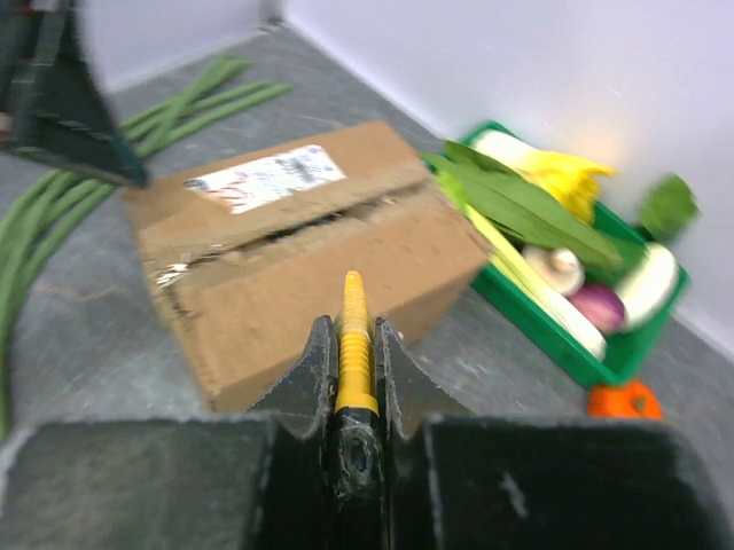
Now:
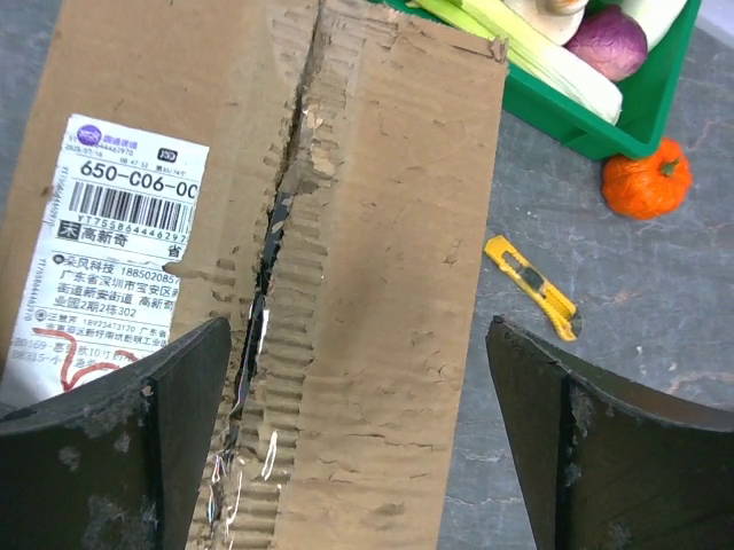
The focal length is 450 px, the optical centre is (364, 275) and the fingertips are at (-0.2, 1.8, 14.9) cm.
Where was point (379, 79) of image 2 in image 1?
[424, 216]
